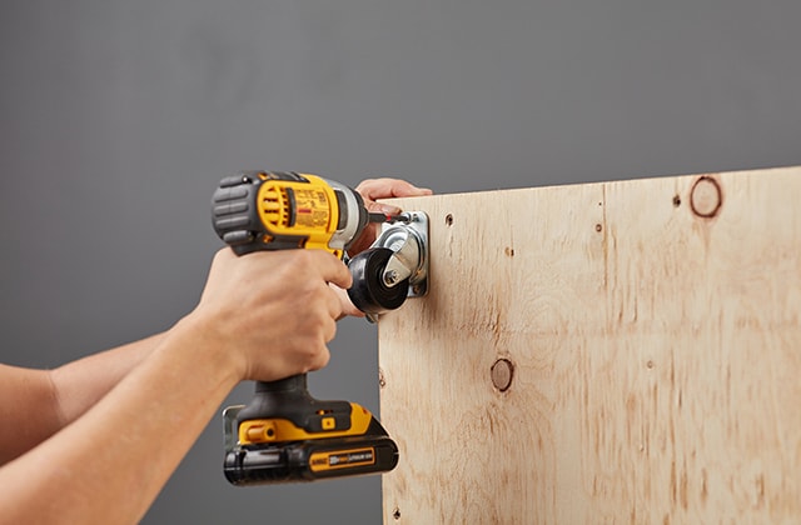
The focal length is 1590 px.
real length of the drill battery pack at (303,439)? Measure in centimetres. Round it. Say it as you would aloud.
Answer:
Eleven centimetres.
How wide is the drill battery pack at (303,439) from the gripper's point of view? Measure in centimetres. Round it. Say it as you would aloud.
Answer:
Seven centimetres.
How wide is the yellow battery label at (342,459) where the fingers would close on it? Measure in centimetres. Round it. Say it as you would aloud.
Answer:
One centimetre.
Which is the bigger of the two objects in reality, the yellow and black power drill at (287,404) or the yellow battery label at (342,459)?
Answer:
The yellow and black power drill.
How far away from the viewer does the yellow and black power drill at (287,404) sit? Measure in centimetres. Round it. Say it as you would aloud.
Answer:
One hundred four centimetres.
